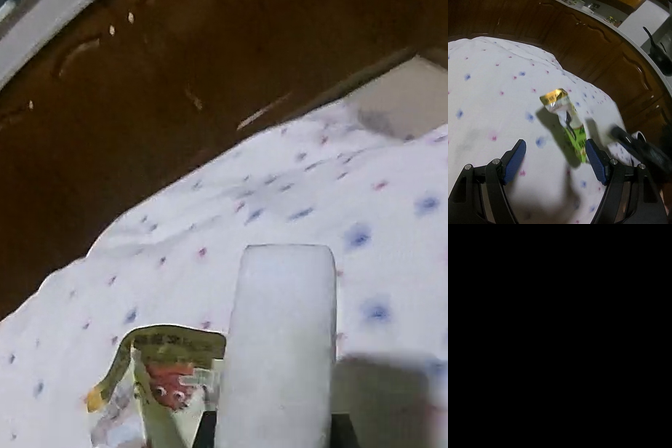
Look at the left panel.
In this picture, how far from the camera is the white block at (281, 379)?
About 10.3 centimeters from the camera.
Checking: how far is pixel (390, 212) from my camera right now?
21.2 centimeters or so.
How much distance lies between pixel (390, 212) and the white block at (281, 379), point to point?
About 13.6 centimeters.
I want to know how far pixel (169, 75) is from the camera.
About 135.4 centimeters from the camera.
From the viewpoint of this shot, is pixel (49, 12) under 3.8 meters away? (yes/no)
yes
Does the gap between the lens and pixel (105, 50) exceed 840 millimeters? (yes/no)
yes
